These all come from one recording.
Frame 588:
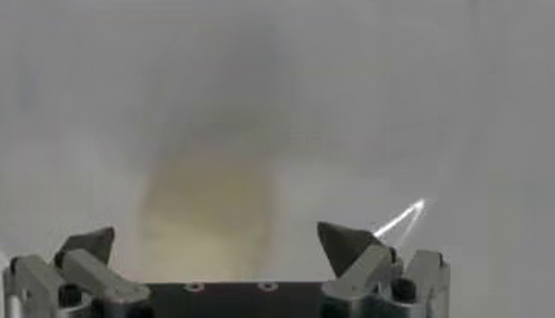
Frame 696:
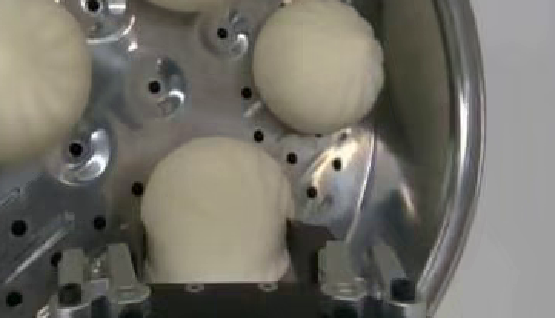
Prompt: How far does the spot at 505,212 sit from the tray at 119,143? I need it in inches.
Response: approximately 12.1 inches

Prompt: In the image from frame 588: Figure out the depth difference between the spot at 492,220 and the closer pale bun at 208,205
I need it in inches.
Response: approximately 3.1 inches

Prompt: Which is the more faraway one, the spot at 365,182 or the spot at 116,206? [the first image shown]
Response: the spot at 365,182

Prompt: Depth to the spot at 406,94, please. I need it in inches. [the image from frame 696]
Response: approximately 11.5 inches

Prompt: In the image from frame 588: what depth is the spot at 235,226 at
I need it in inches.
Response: approximately 12.4 inches

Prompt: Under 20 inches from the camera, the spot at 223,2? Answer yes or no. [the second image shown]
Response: yes

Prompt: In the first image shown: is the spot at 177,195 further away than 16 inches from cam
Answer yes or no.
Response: no

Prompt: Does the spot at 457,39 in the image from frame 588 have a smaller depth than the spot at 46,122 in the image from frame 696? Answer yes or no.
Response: no

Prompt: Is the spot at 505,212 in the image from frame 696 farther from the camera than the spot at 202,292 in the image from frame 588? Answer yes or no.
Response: yes

